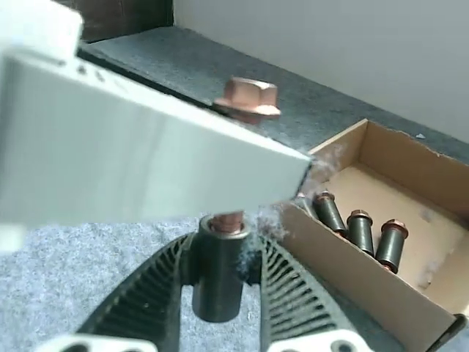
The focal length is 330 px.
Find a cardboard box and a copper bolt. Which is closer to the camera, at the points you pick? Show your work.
Cardboard box: at (386, 175), depth: about 34.1 cm
Copper bolt: at (248, 100), depth: about 9.2 cm
Depths: 9.2 < 34.1
Closer to the camera: copper bolt
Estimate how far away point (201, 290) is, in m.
0.113
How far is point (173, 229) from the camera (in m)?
0.275
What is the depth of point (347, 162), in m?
0.347
